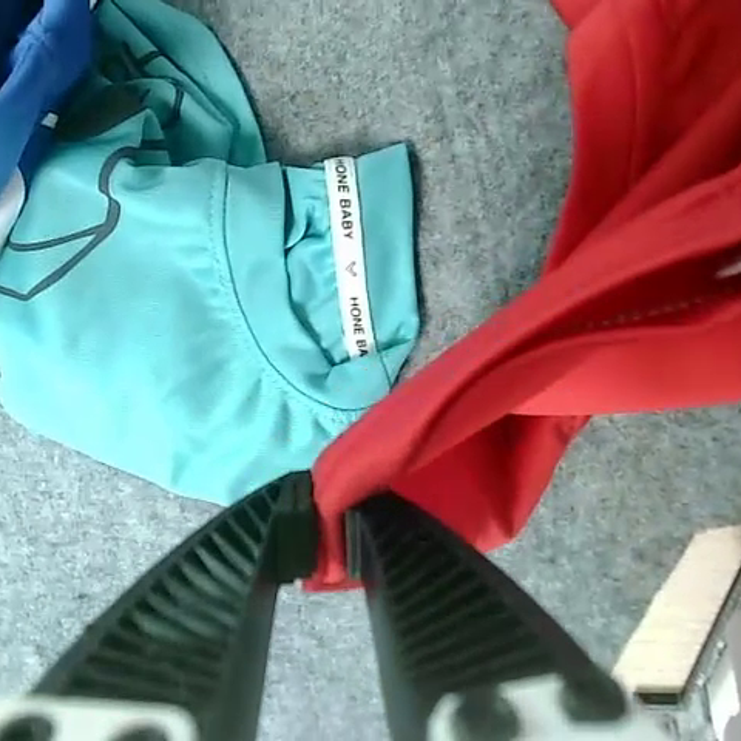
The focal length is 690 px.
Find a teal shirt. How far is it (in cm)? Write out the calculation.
Pixel: (184, 332)
Edges: (31, 193), (413, 343)
Apparent size = √((413 − 31)² + (343 − 193)²) = 410 px
Real size ≈ 13.7 cm
Distance = focal length × real size / apparent size = 690 × 13.7 / 410 = 23.1 cm
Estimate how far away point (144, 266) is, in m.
0.241
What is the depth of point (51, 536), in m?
0.331
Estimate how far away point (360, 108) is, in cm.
24.0
